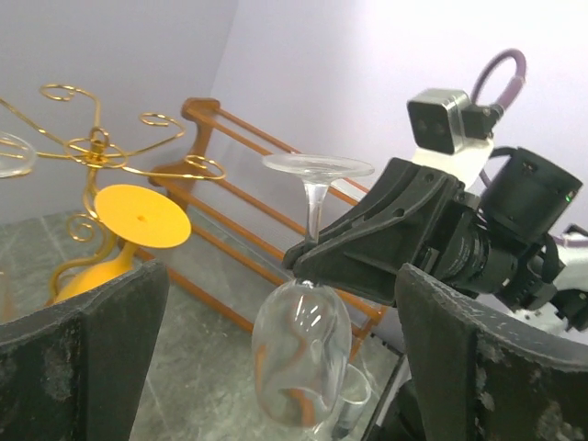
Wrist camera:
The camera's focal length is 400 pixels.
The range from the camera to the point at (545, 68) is 0.66 m.
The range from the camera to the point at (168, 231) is 0.31 m.
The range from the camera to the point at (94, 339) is 0.10 m.
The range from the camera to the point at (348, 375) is 0.47 m.
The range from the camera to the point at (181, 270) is 0.79 m.
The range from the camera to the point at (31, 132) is 0.67 m.
